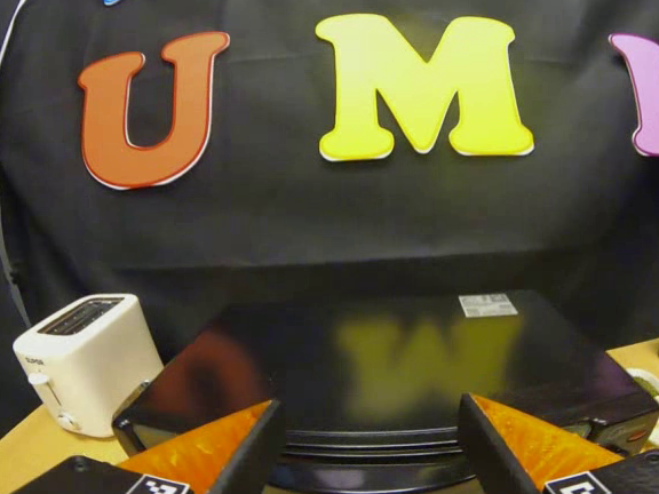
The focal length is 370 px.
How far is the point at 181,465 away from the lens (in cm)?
8.6

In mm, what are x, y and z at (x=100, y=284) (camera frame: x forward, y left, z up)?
(553, 409, -72)

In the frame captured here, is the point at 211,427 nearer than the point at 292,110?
Yes

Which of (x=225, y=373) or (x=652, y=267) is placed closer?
(x=225, y=373)

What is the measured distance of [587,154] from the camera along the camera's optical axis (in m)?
0.472

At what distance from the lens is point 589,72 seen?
17.62 inches

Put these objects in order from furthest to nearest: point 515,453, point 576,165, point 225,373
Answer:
point 576,165 → point 225,373 → point 515,453

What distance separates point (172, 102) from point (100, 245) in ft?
0.964

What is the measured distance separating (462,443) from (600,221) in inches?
21.76

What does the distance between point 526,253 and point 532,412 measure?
16.72 inches

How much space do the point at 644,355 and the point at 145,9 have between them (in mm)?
1080

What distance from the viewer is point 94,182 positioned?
52.7 centimetres

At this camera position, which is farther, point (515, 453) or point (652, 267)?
point (652, 267)

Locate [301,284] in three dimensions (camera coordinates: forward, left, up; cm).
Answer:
(53.2, 4.2, -6.2)

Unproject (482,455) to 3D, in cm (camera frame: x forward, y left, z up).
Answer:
(9.9, -5.0, -8.3)

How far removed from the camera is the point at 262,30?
0.487m

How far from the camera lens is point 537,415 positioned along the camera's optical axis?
13.9 cm

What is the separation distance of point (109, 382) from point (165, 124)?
432mm

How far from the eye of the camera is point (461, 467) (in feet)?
0.438

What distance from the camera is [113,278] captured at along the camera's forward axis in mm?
550

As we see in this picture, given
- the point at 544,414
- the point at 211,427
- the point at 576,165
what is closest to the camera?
the point at 211,427

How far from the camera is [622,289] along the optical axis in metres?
0.501
